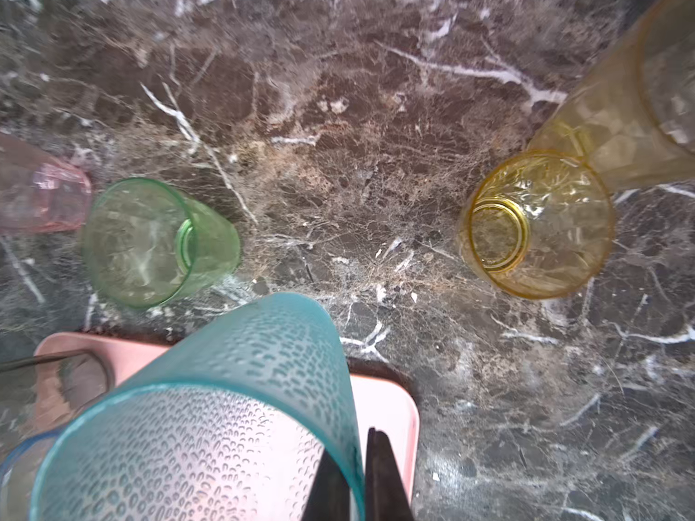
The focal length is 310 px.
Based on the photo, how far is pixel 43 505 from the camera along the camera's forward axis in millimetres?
74

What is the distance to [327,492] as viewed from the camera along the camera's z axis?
6.6cm

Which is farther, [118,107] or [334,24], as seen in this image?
[118,107]

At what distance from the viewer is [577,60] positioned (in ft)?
0.874

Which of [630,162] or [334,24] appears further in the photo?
[334,24]

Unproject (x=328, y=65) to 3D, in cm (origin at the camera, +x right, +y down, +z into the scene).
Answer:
(-1.7, -16.6, 29.1)

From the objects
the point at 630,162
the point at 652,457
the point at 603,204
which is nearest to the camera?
the point at 630,162

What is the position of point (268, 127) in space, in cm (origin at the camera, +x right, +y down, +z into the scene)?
(-7.3, -11.6, 29.7)

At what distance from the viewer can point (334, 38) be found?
290 mm

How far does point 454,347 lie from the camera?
0.278 m

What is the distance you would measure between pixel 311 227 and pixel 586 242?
210 millimetres

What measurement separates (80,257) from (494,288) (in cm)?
40.6

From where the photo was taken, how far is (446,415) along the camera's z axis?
0.915 feet

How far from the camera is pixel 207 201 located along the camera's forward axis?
0.305 metres

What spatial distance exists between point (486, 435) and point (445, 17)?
351 millimetres

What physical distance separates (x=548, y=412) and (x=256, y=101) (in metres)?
0.377

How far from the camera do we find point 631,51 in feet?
0.453

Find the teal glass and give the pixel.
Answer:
(202,417)
